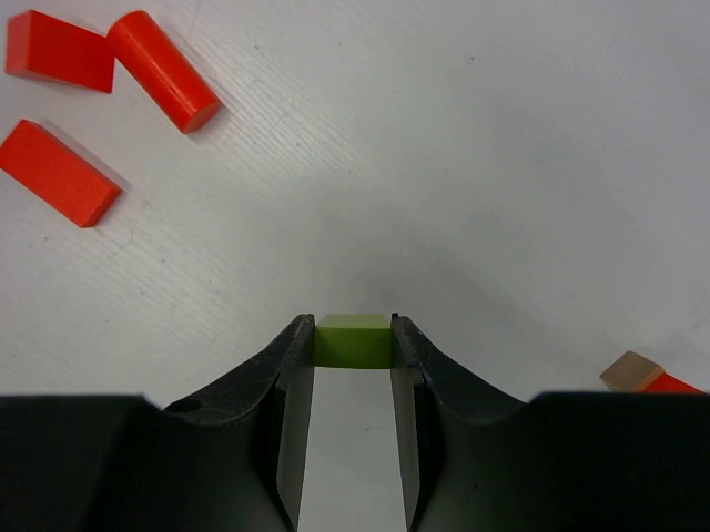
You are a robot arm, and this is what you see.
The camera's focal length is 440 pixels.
What depth would a depth sensor at the camera report for the yellow-green stick near x=353, y=340 in centimetres? Round it.
15
What depth does the camera see the red block near x=673, y=384 at in centimetres? Round it.
24
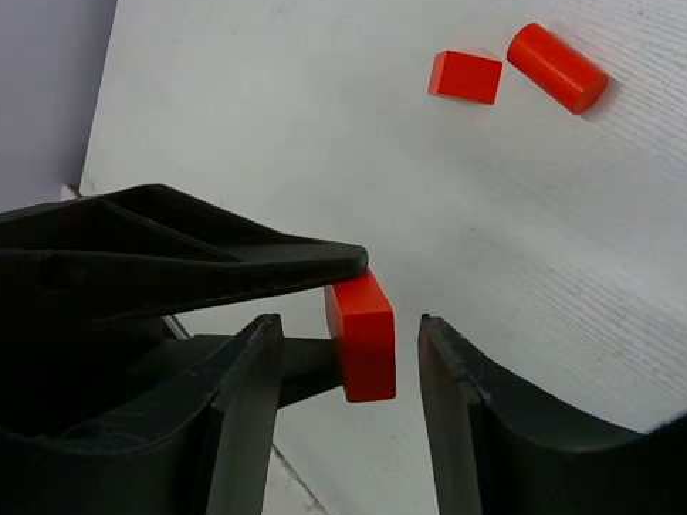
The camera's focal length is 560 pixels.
What depth would a depth sensor at the camera report for the red cylinder near x=557, y=67 in centimetres? Round it.
28
What depth does the camera see the small red block near x=364, y=334 at in centimetres? Round it.
14
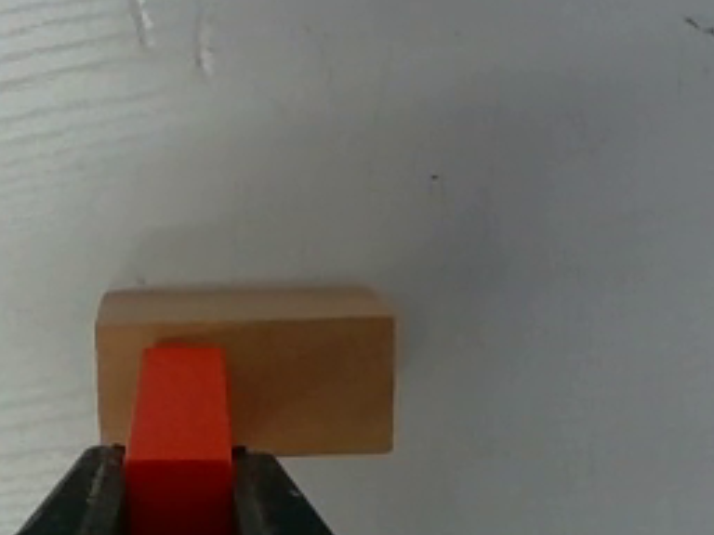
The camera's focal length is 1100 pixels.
What depth would a depth sensor at the camera report for the tan block near x=277, y=369 in centimetres? Round it.
18
What depth does the camera see pixel x=48, y=110 at in centimetres? Round it.
19
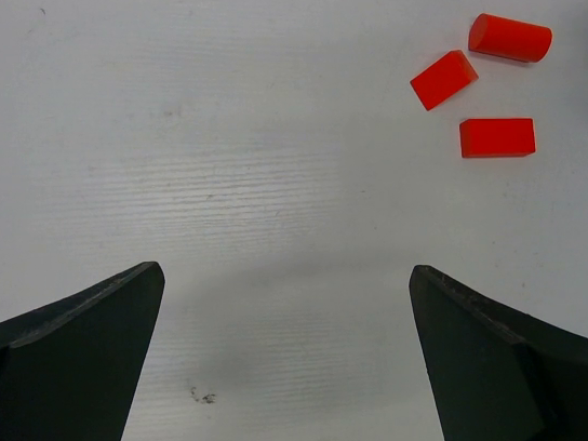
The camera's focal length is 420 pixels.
What depth would a depth sensor at the camera report for pixel x=22, y=13 in centimetres? Round it.
27
What depth does the camera see the red rectangular block near x=497, y=136 at in centimetres? Round it.
29
